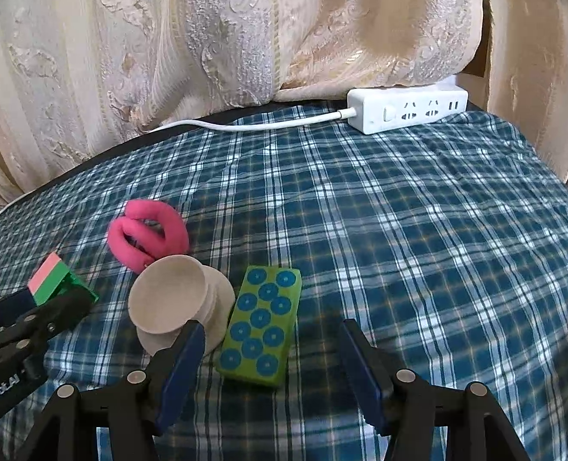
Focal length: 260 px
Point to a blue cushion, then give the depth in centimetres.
no blue cushion in this image
Based on this photo, what's the distance between the point at (173, 344) and the point at (245, 154) (centimetres)?
around 20.6 cm
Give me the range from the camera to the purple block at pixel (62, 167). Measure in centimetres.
not found
Locate the blue plaid cloth with one point.
(421, 254)
Measure the point at (132, 328) to the point at (301, 95), straight line. Measure in centimetres.
around 30.0 cm
Where in the image do you see a white power strip, and how far from the camera (in centimetres)?
(408, 110), 25.1 cm
